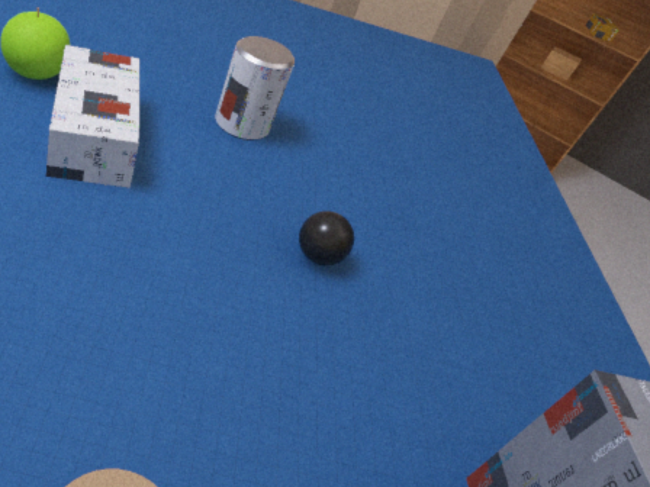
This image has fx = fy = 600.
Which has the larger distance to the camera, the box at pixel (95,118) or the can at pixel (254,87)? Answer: can
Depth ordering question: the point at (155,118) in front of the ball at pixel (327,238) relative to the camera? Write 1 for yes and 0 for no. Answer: 0
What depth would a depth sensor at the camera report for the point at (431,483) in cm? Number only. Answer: 50.5
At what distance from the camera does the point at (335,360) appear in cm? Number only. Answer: 55.7
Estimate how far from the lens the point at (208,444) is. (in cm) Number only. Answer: 44.8
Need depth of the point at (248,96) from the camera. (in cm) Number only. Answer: 71.4
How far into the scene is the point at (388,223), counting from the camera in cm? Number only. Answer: 74.0
